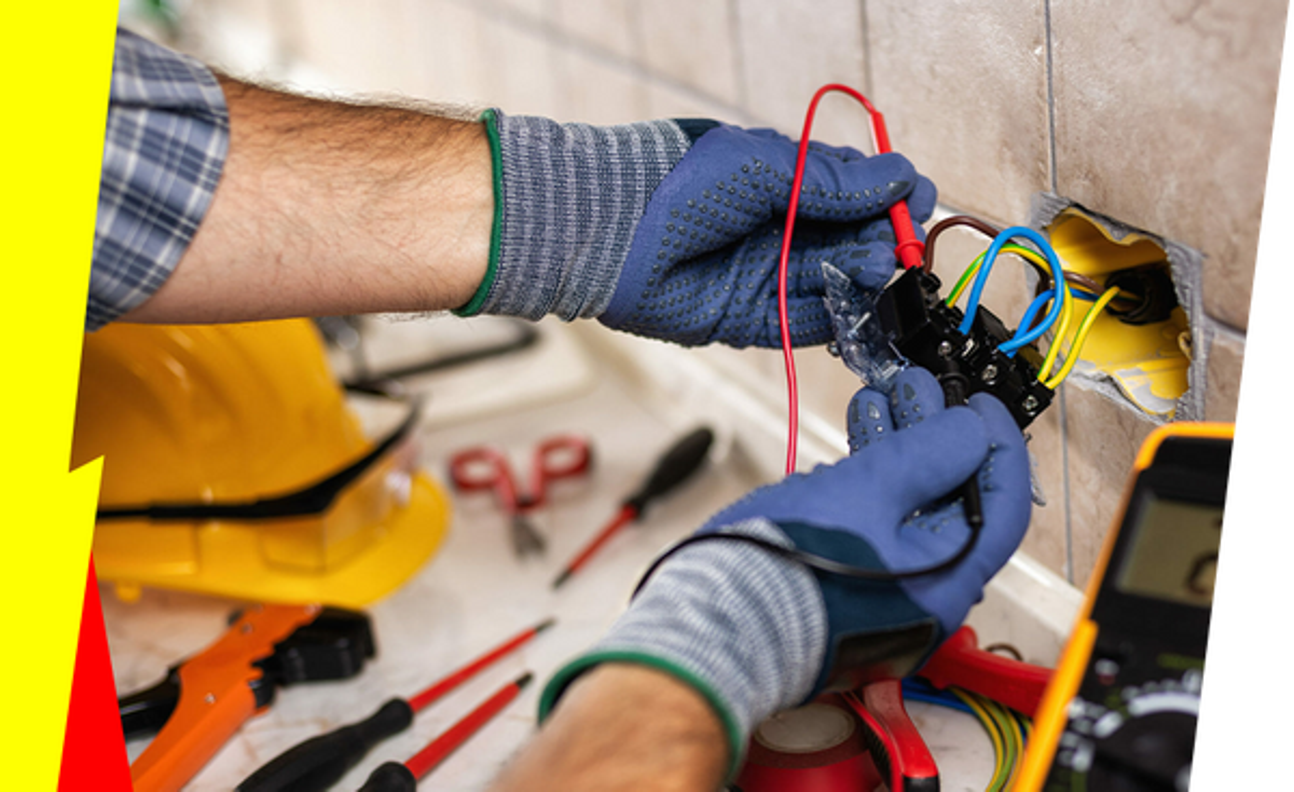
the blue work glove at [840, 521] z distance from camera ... 0.629m
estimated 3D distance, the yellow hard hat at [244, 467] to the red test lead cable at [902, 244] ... 0.477m
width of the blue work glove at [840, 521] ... 0.090m
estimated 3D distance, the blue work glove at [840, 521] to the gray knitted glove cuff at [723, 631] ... 0.065m
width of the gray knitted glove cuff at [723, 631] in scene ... 0.089m
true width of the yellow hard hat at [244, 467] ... 0.242m
